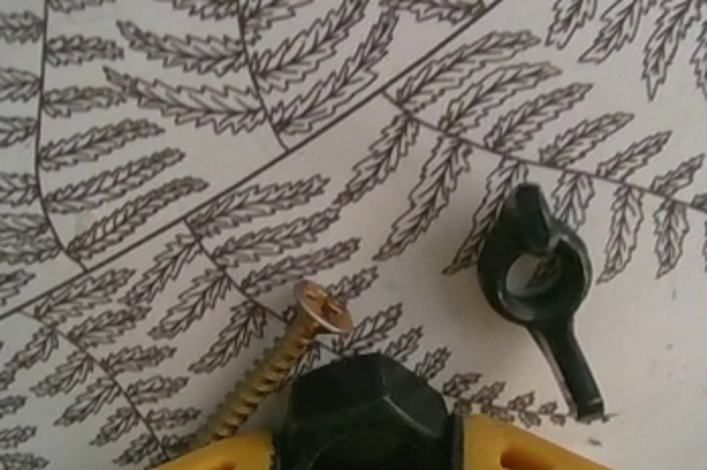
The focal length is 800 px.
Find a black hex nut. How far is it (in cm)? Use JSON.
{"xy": [367, 440], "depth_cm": 8.8}
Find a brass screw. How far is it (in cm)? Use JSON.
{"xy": [270, 363], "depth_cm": 8.9}
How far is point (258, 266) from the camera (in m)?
0.086
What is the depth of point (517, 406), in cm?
9.5
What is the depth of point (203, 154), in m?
0.082
